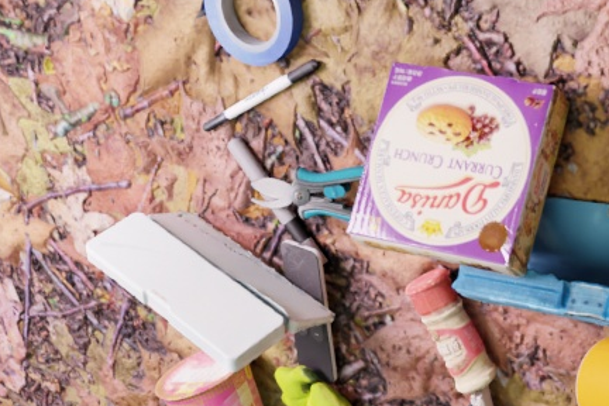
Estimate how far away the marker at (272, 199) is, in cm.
118.1
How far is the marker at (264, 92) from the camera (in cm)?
114.3
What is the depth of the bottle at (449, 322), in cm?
113.1
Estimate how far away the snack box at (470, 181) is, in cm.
101.5
